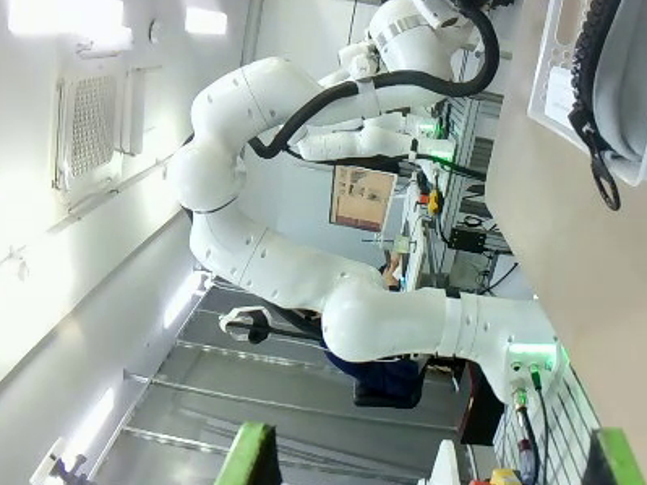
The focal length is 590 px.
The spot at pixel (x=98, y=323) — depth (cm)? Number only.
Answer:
345.3
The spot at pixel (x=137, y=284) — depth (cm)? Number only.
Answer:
391.0
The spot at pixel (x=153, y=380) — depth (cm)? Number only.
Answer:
377.4
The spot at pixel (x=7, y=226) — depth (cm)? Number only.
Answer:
254.3
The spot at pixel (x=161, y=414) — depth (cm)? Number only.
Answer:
355.7
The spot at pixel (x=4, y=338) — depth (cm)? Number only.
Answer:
255.9
